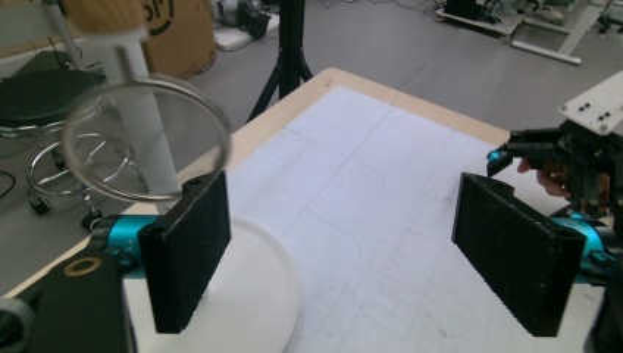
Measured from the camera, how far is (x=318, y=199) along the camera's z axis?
453 millimetres

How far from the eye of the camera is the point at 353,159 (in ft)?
1.71

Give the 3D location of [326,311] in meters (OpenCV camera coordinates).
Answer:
(0.016, 0.144, 0.342)

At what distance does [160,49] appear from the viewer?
165.1 cm

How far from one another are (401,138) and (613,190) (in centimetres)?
29.4

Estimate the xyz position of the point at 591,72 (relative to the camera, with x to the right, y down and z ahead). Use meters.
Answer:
(2.187, -0.812, 2.476)

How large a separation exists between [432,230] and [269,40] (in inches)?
91.98

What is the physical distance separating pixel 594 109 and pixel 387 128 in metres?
0.30

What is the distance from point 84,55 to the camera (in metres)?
1.95

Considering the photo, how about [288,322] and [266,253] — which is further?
[266,253]

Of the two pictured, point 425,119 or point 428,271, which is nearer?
point 428,271

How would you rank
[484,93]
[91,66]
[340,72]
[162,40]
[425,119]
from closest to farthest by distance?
1. [425,119]
2. [340,72]
3. [162,40]
4. [91,66]
5. [484,93]

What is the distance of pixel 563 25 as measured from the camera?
9.812ft

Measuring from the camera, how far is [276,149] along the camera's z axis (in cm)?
52.1

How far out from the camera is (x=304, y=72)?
1.46 m

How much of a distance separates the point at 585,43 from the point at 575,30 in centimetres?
71.9

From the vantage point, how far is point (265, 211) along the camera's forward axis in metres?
0.43
